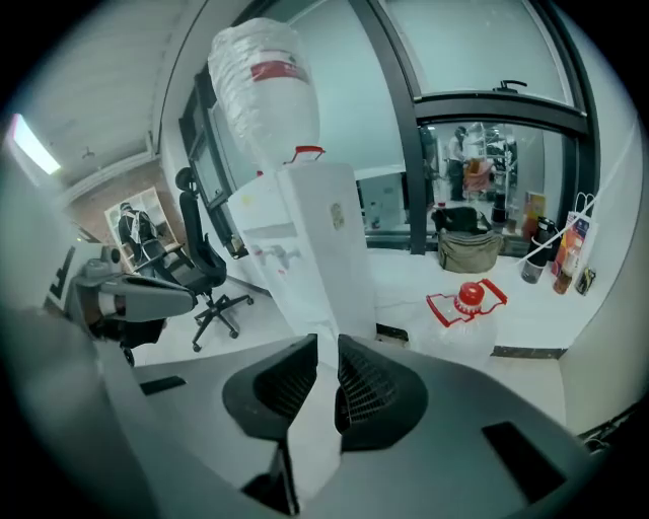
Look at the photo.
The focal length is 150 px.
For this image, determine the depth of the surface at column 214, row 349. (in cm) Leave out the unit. 92.5
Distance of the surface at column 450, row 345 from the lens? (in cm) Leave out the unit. 30.1
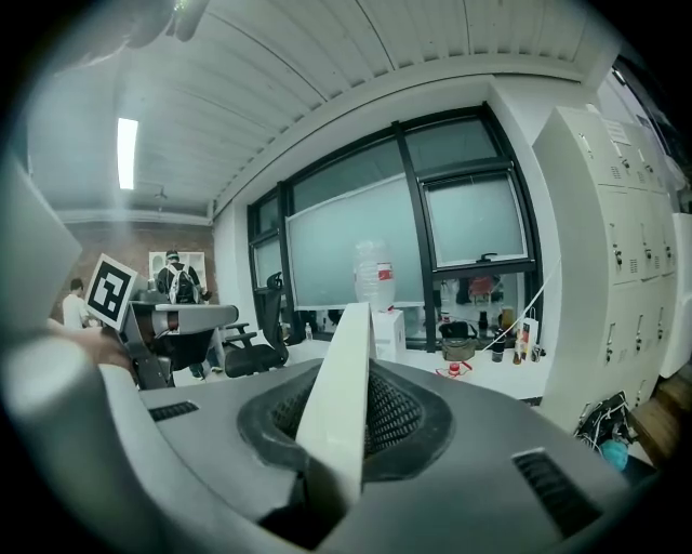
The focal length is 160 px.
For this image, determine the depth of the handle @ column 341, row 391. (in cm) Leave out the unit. 6.8
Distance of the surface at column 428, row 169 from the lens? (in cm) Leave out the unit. 116.7
